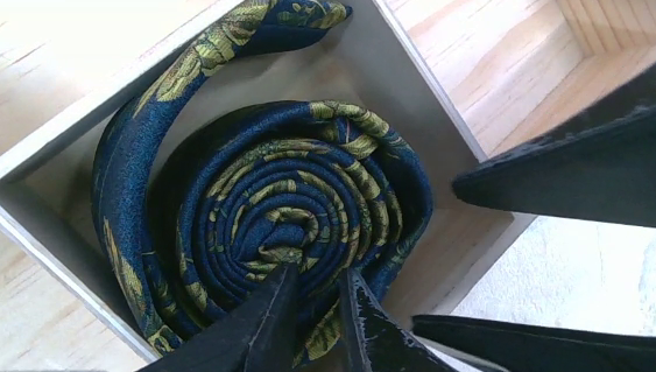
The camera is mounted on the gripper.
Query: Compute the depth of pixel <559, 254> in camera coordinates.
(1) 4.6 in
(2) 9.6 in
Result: (2) 9.6 in
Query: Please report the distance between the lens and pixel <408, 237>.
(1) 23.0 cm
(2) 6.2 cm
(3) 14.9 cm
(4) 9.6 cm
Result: (3) 14.9 cm
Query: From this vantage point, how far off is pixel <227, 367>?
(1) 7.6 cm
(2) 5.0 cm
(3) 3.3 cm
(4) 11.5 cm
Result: (1) 7.6 cm
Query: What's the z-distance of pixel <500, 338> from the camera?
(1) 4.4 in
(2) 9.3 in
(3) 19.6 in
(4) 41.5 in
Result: (1) 4.4 in
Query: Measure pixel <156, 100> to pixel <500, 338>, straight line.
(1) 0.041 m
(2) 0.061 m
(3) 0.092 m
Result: (3) 0.092 m
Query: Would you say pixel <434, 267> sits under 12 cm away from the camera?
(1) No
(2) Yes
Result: (1) No
